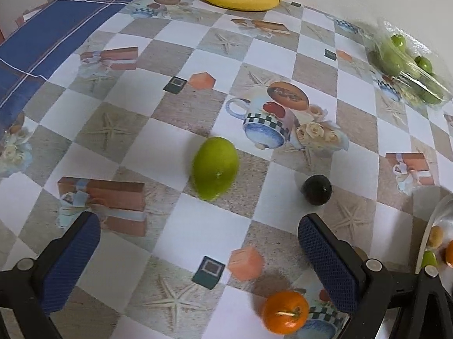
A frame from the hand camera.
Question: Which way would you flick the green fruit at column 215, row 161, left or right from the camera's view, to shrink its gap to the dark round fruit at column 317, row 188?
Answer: Right

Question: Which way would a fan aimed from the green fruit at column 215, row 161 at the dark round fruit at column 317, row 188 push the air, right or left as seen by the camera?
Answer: Right

